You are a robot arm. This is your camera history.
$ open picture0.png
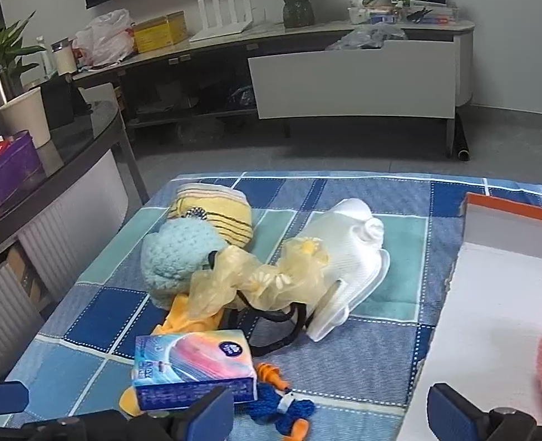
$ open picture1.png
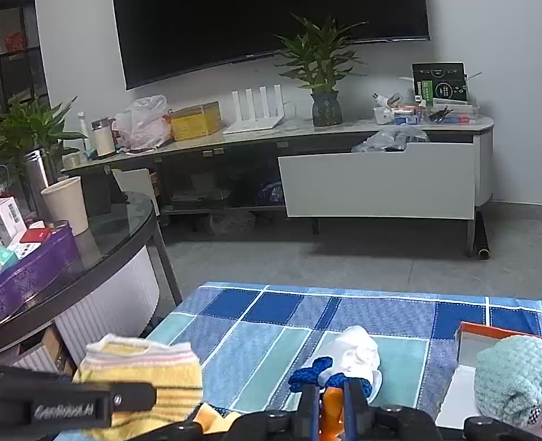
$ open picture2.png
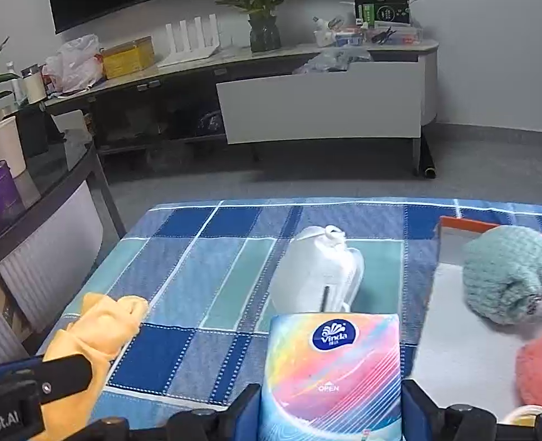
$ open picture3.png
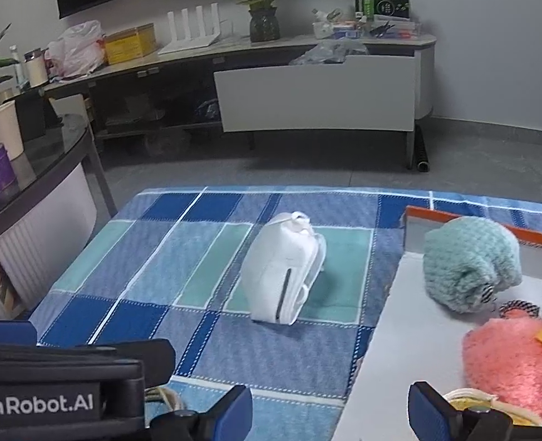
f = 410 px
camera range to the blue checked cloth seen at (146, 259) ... 43.3 cm.
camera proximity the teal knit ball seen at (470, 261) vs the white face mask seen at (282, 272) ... The teal knit ball.
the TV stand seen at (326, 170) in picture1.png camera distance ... 126.2 cm.
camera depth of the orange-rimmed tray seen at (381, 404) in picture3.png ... 24.5 cm.
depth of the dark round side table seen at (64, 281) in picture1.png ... 57.9 cm.
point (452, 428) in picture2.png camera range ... 8.3 cm.
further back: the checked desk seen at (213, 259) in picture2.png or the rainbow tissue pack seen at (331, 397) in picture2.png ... The checked desk.
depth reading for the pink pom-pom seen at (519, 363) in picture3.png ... 18.9 cm.
